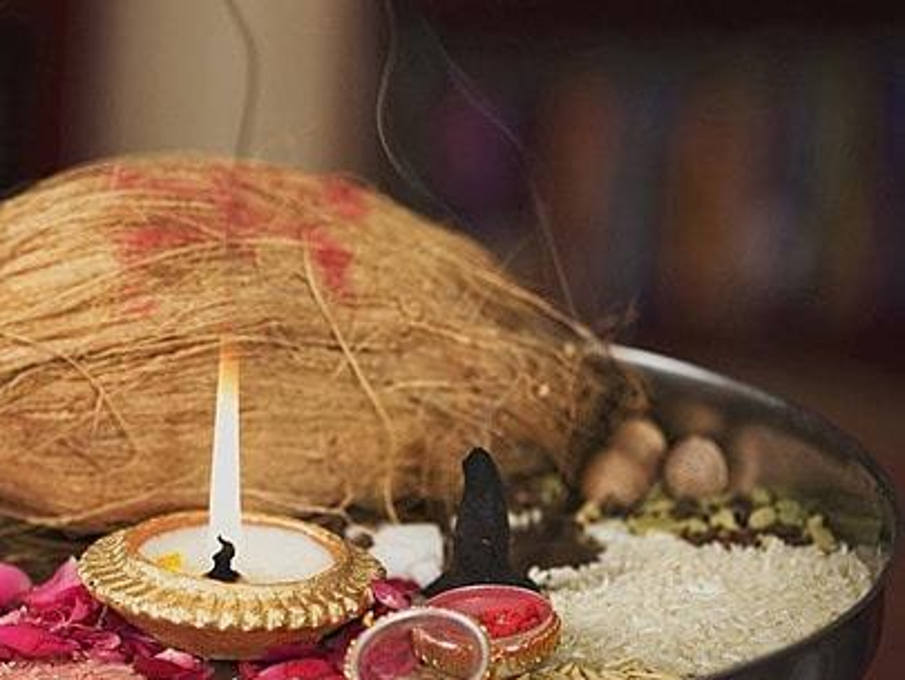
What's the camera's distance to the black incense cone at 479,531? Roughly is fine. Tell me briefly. 729 millimetres or so.
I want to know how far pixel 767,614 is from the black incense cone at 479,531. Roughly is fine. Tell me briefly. My estimate is 68 millimetres.
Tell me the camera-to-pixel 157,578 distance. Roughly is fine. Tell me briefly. I'd say 691 millimetres.
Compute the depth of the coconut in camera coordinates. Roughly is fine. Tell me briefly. I'd say 819 millimetres.
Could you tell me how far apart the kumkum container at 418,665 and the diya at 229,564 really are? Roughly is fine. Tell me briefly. About 50 millimetres.
